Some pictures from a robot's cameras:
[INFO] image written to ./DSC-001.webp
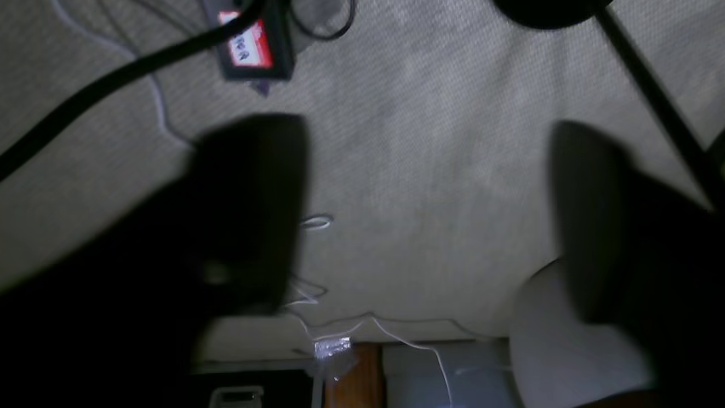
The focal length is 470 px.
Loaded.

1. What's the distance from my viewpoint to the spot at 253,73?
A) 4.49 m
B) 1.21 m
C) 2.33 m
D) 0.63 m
D
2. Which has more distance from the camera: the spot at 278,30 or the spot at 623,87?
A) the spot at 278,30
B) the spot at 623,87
B
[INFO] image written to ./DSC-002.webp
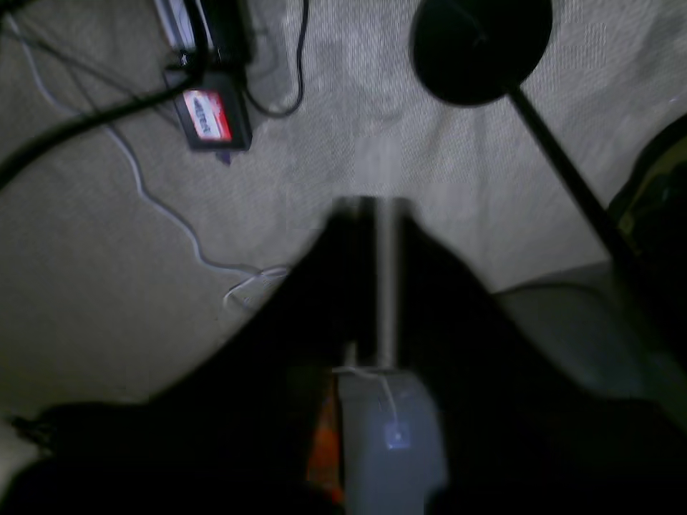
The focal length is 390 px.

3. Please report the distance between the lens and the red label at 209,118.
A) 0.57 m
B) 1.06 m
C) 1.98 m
A
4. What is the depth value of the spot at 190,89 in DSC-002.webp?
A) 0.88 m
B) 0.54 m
B
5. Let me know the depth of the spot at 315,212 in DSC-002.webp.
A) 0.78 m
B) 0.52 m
A
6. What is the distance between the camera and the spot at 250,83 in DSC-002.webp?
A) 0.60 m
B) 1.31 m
A
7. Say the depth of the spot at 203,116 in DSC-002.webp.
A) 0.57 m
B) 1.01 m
A
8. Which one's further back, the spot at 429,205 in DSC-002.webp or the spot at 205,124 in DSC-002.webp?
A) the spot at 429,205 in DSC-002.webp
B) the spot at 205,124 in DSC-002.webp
A
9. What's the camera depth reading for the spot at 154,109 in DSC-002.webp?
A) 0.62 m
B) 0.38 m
A
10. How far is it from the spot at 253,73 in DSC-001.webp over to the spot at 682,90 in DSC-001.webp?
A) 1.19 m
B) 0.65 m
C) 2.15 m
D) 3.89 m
B
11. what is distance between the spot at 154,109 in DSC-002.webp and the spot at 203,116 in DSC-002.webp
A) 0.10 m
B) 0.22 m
A
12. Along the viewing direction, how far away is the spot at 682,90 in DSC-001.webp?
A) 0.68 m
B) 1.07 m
A
